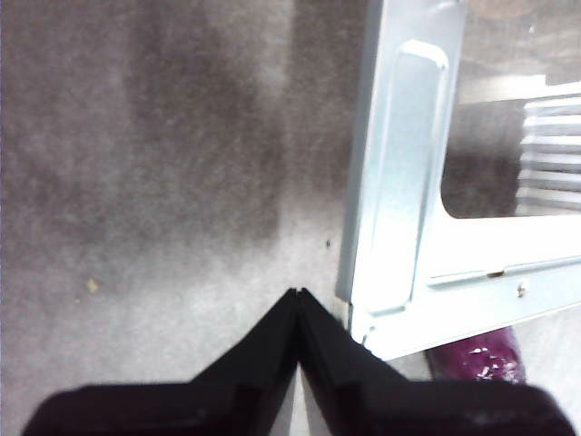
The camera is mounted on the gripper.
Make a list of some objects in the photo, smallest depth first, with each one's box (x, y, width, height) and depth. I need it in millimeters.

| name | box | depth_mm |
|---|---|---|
| silver metal frame | [336, 0, 245, 359] | 114 |
| dark purple object | [427, 327, 99, 57] | 199 |

